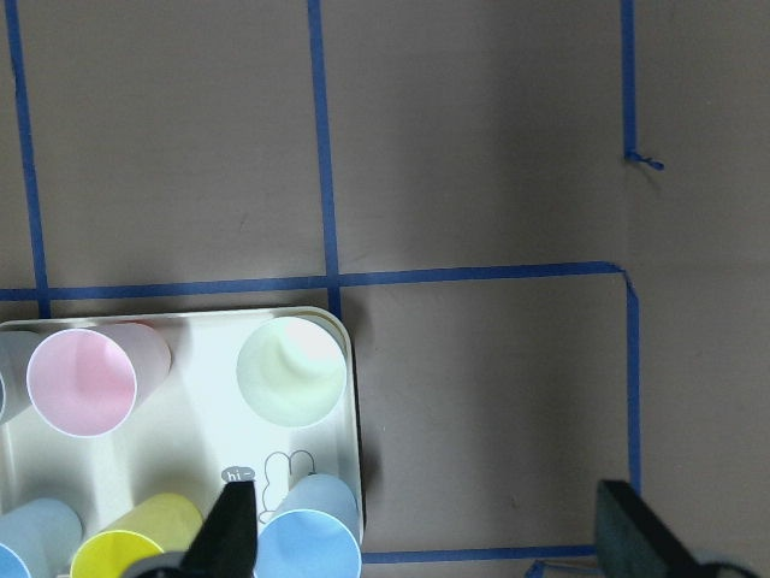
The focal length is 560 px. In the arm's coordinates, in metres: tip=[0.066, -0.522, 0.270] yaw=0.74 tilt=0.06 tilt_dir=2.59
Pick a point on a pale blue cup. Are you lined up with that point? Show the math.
Pale blue cup: at (41, 532)
Where the gripper would land: (412, 340)
Error right in the picture ≈ -0.291 m
Error up in the picture ≈ -0.136 m
Picture right, in the arm's axes = (cos(yaw), sin(yaw)) = (cos(0.74), sin(0.74)) = (0.738, 0.674)
Picture up, in the arm's axes = (-sin(yaw), cos(yaw)) = (-0.674, 0.738)
Move = error right × picture right + error up × picture up = -0.291 × (0.738, 0.674) + (-0.136) × (-0.674, 0.738) = (-0.123, -0.297) m
New position = tip + move = (0.066, -0.522) + (-0.123, -0.297) = (-0.057, -0.819) m
Distance to move = √((-0.123)² + (-0.297)²) = 0.321 m
Lined up (within 0.02 m)? 0.321 ≥ 0.02, so no
